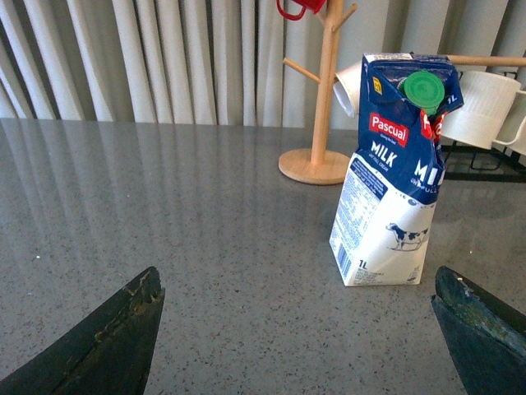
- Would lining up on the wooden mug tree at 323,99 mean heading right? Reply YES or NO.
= YES
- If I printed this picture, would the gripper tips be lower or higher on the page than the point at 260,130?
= lower
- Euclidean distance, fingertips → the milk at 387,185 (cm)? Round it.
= 19
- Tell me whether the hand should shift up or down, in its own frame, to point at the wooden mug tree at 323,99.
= down
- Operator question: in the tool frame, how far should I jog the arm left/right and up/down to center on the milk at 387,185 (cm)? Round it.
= 9 right, then 5 down
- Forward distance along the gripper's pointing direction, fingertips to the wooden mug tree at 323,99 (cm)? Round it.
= 41
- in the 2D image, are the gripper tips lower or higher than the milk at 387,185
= lower
